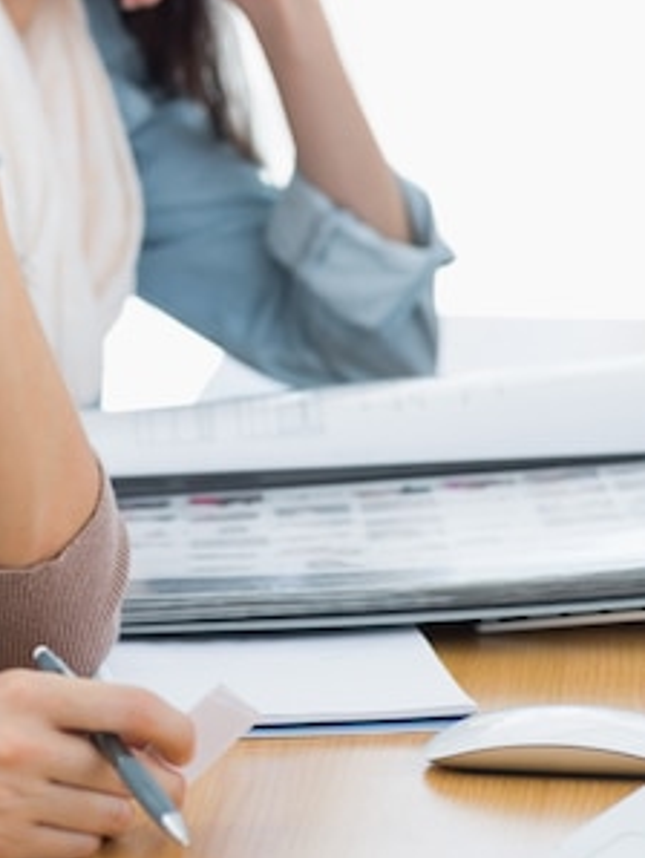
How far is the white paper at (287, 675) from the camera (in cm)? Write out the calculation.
Endpoints: (117, 682), (453, 677)
Physical size: about 11.4 cm
Apparent size = sqrt((453 - 117)^2 + (682 - 677)^2) = 336 px
Focal length: about 4330 px
Depth = focal length * physical size / apparent size = 4330 * 11.4 / 336 = 146.9 cm
